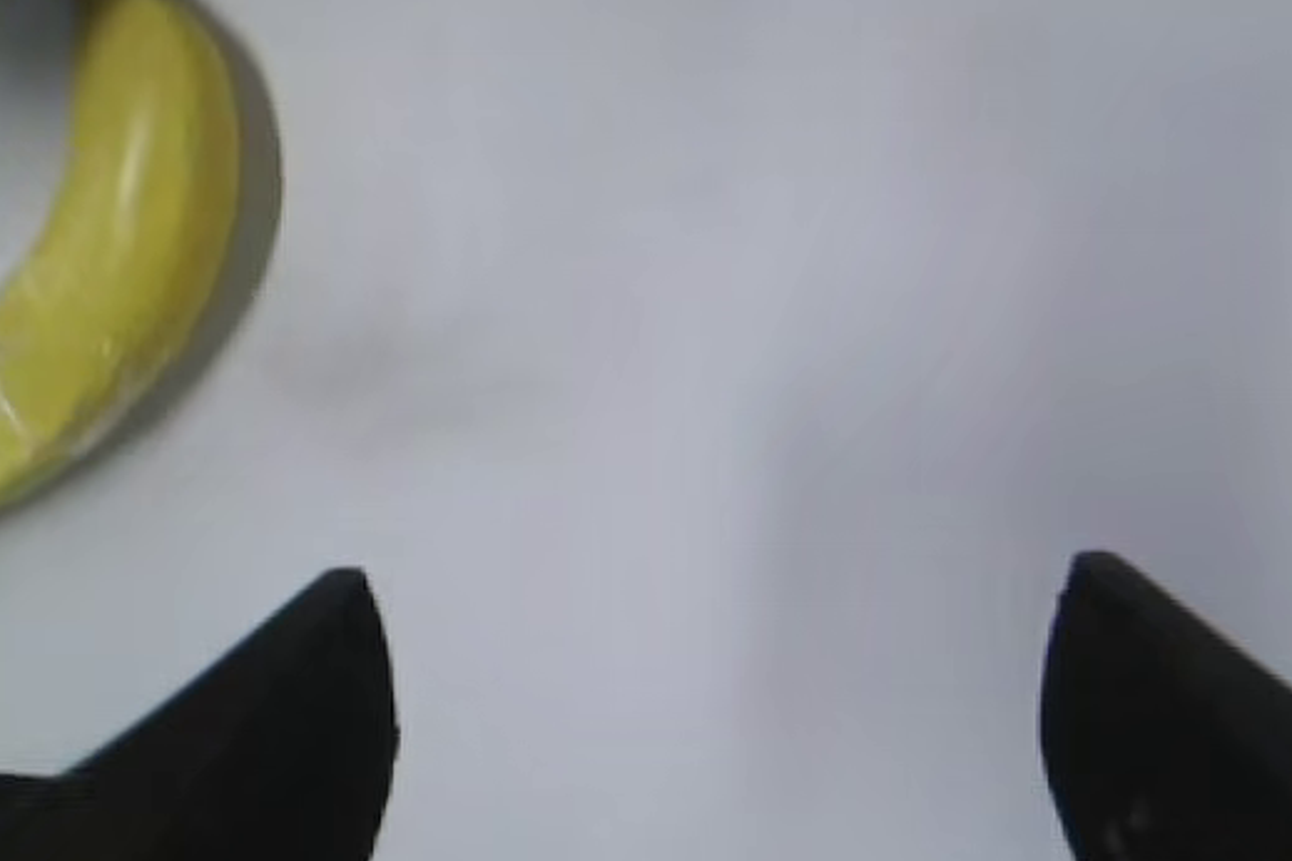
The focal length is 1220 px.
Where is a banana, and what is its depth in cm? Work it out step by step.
Position in the image: (110, 292)
Edge pixels: (21, 491), (180, 0)
Span in pixels = √((180 - 21)² + (491 - 0)²) = 516 px
True span ≈ 11.6 cm
Depth = focal length × true span / span in pixels = 1220 × 11.6 / 516 = 27.4 cm
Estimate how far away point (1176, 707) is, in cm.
9.0
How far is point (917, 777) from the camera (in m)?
0.317
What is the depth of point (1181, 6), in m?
0.292
